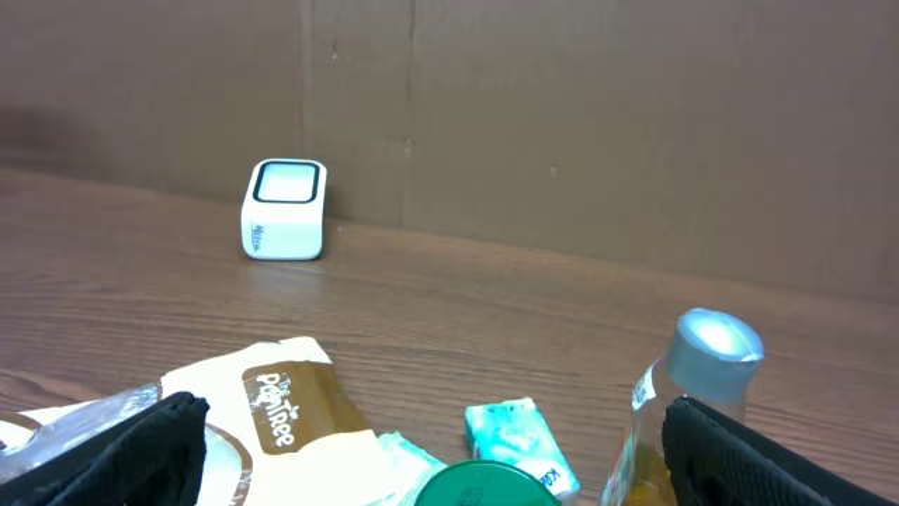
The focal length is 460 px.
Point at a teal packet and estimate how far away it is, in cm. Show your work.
Pixel: (507, 429)
Edge pixels: (466, 409), (565, 460)
Apparent size = √((565 - 466)² + (460 - 409)²) = 111 px
Physical size ≈ 7.0 cm
Depth = focal length · physical size / apparent size = 460 · 7.0 / 111 = 29.0 cm
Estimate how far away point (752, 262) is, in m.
0.576
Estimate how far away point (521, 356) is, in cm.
40.9
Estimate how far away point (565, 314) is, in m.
0.480
